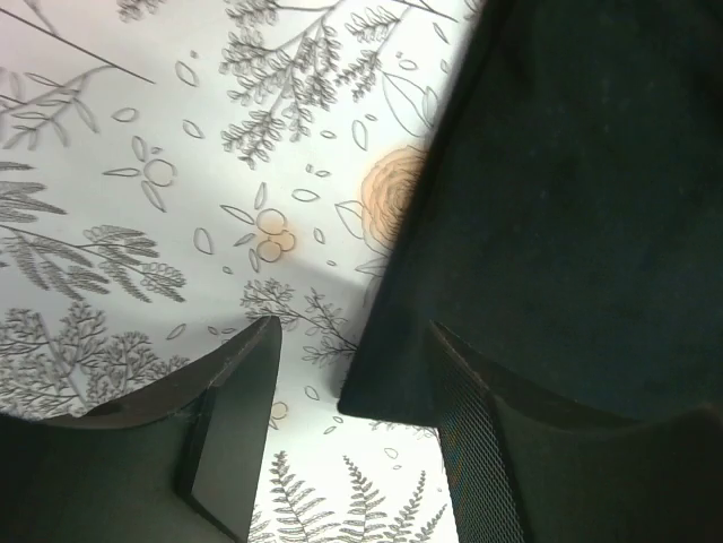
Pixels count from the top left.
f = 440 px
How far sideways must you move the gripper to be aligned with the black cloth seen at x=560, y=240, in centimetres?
right 9.0
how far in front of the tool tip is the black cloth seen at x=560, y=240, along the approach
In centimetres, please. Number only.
5.0
